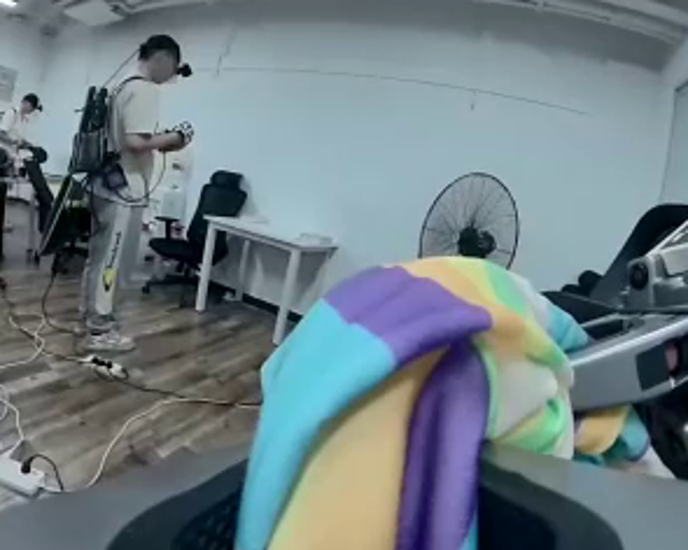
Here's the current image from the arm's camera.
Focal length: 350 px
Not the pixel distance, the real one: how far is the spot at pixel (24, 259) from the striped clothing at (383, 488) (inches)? 147.2
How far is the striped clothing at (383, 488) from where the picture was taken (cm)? 7.4
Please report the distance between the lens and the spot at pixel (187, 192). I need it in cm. 321.1
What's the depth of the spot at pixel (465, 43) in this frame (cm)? 227.2
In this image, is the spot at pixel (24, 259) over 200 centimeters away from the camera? yep
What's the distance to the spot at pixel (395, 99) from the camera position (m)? 2.495
